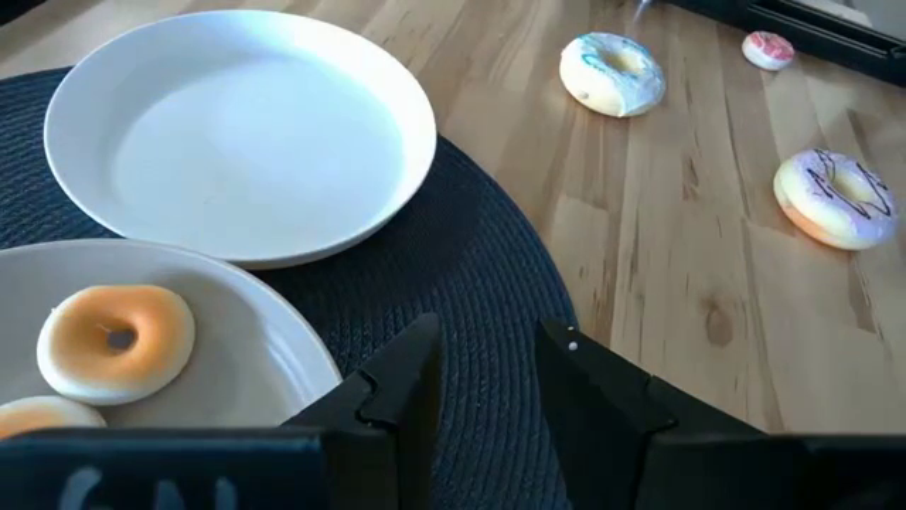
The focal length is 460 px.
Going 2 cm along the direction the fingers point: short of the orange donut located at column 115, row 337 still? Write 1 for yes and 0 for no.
1

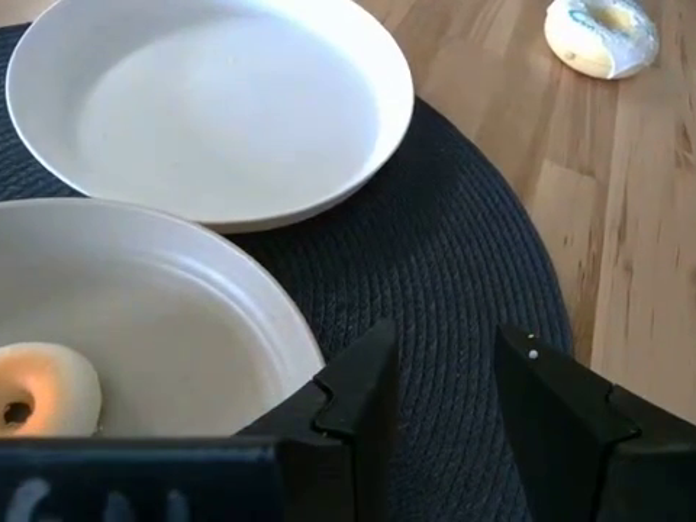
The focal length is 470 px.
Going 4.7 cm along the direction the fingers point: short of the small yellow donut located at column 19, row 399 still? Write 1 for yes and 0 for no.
0

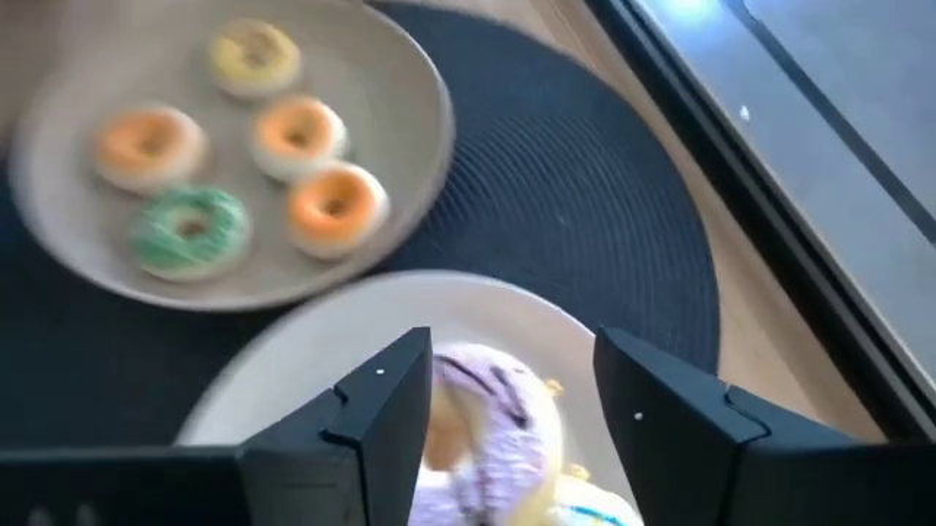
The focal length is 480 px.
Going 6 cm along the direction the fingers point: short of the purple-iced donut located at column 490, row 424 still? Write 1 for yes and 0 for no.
0

